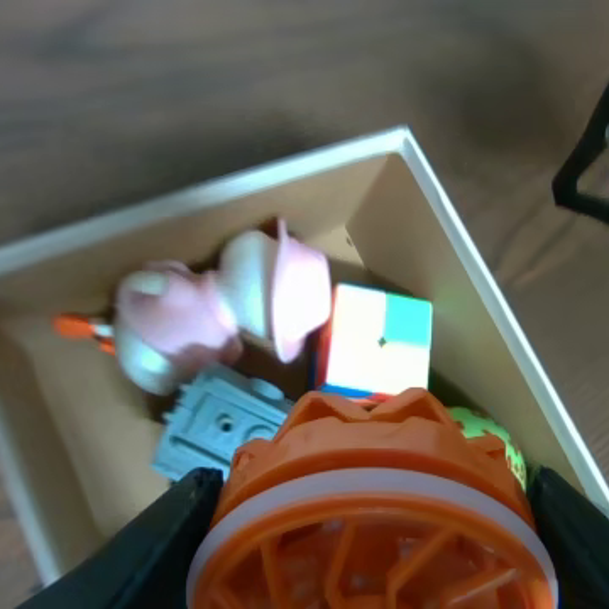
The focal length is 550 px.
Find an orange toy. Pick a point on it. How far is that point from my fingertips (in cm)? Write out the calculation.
Where the fingertips would meet: pixel (356, 500), depth ~ 9.5 cm
Orange toy: pixel (371, 518), depth ~ 7.0 cm
Forward = object depth - fingertip depth = 7.0 - 9.5 = -2.5 cm
Right of the fingertips ~ 0.2 cm
Down from the fingertips ~ -0.7 cm
Total distance = sqrt(forward**2 + right**2 + down**2) = sqrt((-2.5)**2 + 0.2**2 + (-0.7)**2) = 2.6 cm
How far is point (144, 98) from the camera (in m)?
0.318
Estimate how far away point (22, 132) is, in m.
0.291
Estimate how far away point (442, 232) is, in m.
0.237
